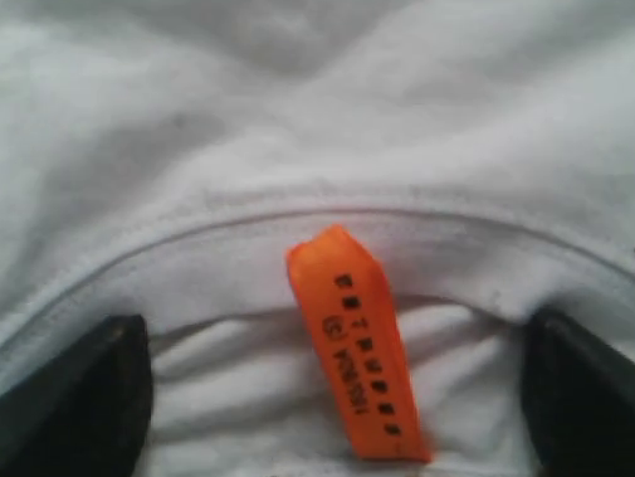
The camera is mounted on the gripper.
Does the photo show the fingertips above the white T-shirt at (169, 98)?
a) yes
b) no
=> b
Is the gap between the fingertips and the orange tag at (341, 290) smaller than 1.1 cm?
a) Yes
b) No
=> b
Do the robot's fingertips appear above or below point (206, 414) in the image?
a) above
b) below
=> a
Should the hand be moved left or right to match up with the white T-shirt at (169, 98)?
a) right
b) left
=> b
